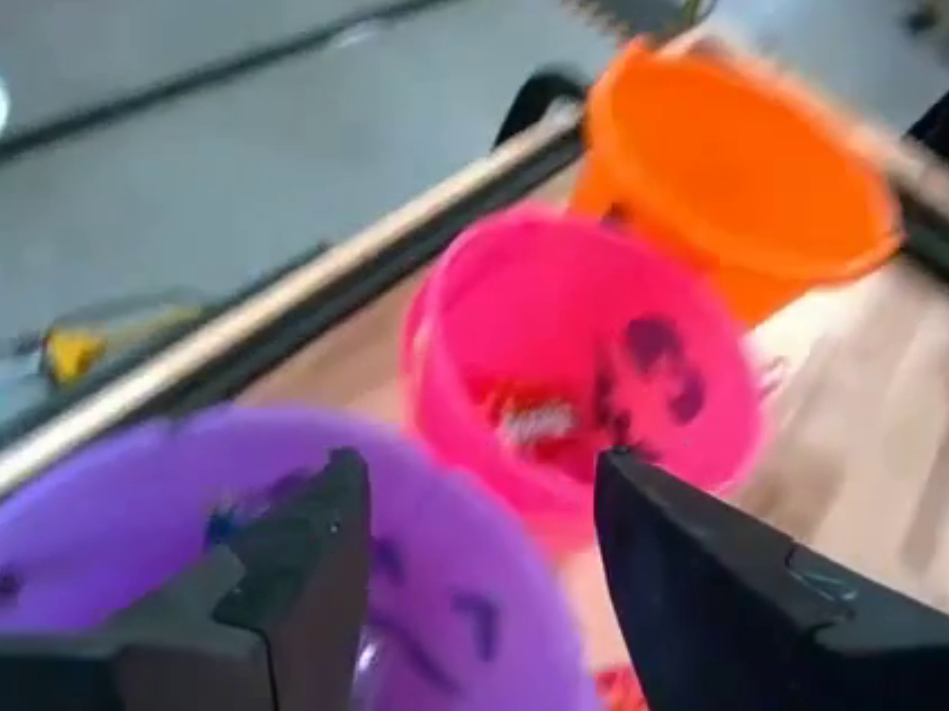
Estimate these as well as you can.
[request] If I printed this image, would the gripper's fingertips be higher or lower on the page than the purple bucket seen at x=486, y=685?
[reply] Higher
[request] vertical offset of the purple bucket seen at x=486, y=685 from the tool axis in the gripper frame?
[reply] 5.1 in down
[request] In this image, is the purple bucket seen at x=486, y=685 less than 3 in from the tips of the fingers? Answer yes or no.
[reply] No
